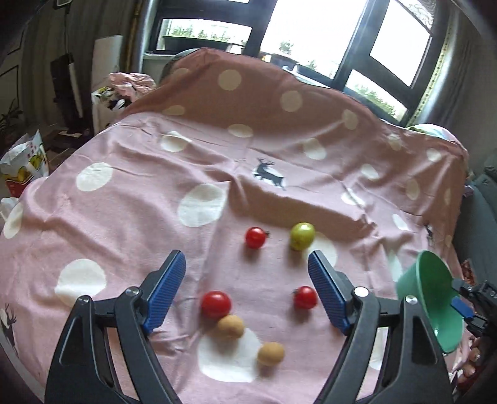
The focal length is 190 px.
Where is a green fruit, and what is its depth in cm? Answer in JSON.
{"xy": [303, 233], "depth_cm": 23.9}
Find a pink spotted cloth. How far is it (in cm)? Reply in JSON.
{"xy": [233, 146], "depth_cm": 39.7}
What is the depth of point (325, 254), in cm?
26.2
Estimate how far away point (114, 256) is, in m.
0.17
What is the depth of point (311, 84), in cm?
47.0
